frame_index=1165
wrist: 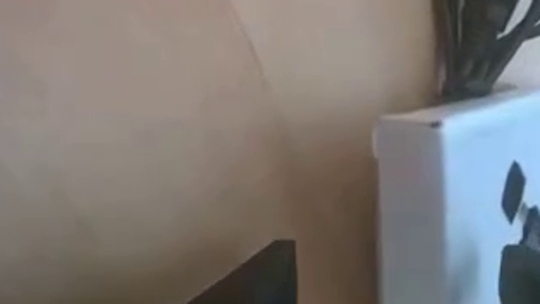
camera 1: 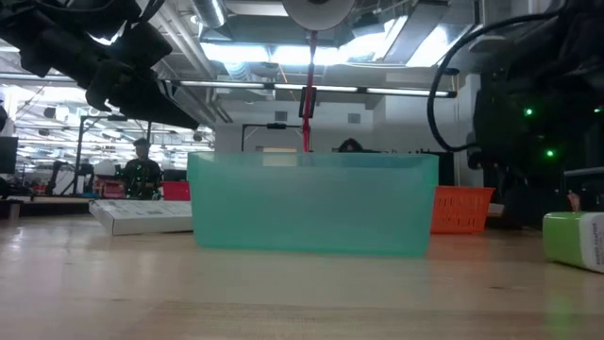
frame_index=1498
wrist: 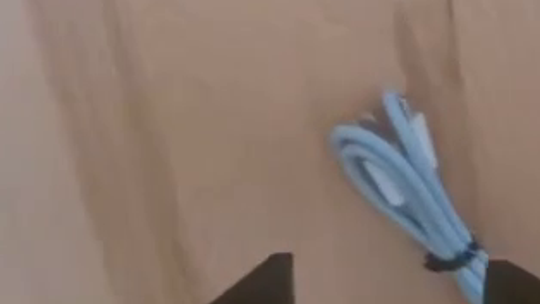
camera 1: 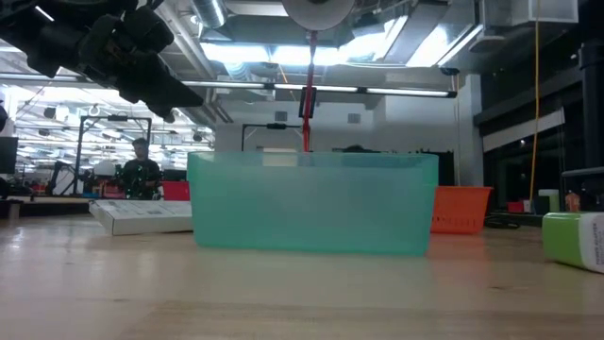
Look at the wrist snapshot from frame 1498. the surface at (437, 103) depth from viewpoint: 17.3 cm
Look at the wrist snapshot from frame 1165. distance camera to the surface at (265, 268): 9.1 cm
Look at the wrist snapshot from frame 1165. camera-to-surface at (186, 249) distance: 11.2 cm
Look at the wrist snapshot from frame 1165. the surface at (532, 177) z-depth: 14.2 cm
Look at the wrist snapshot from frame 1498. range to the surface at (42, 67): 17.2 cm
